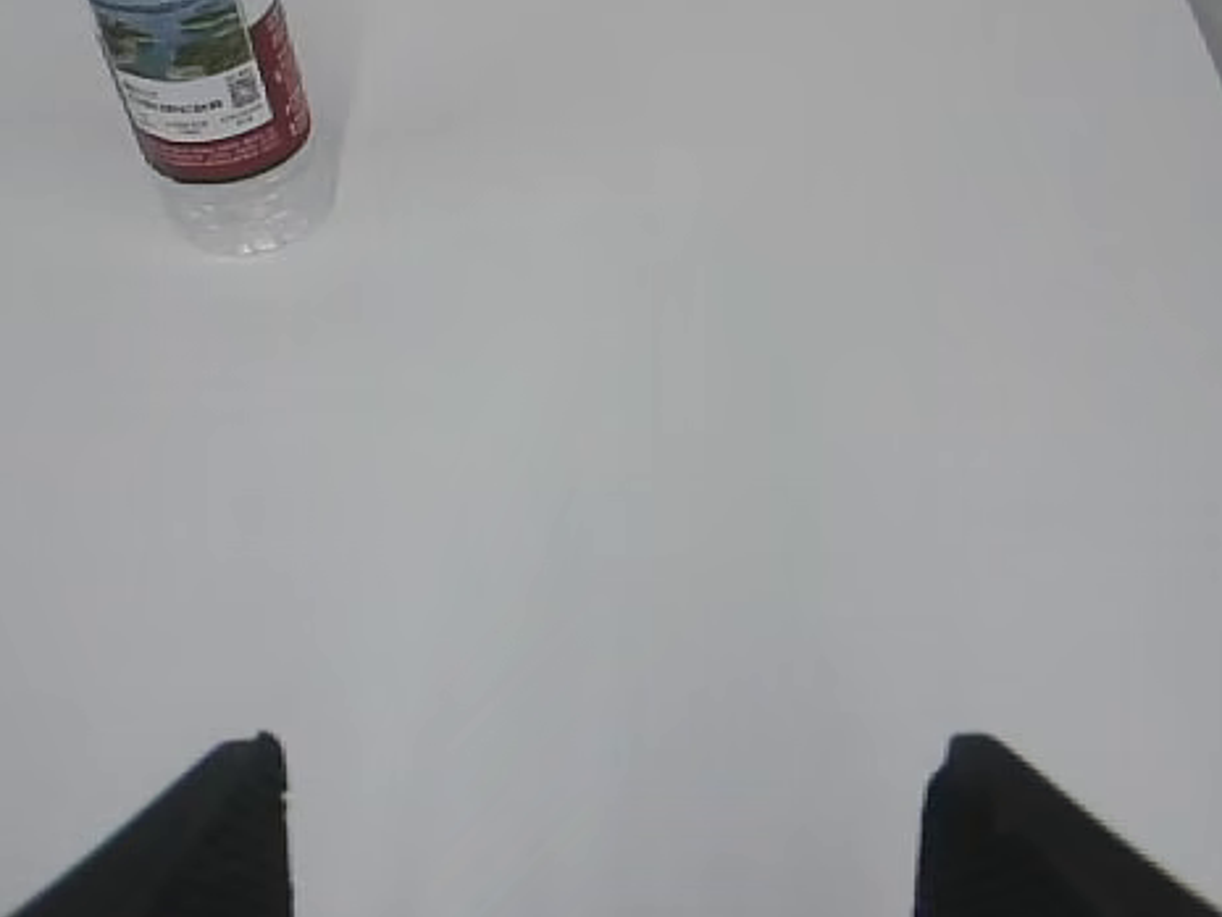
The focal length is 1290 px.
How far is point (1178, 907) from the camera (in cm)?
8.7
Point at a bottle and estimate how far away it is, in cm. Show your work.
Position in the image: (185, 1)
Edge pixels: (124, 105), (291, 49)
Size in the image = √((291 - 124)² + (105 - 49)²) = 176 px
Physical size ≈ 5.9 cm
Distance from the camera = focal length · physical size / size in the image = 1290 · 5.9 / 176 = 43.2 cm
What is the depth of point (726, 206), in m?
0.495
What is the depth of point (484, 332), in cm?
45.8
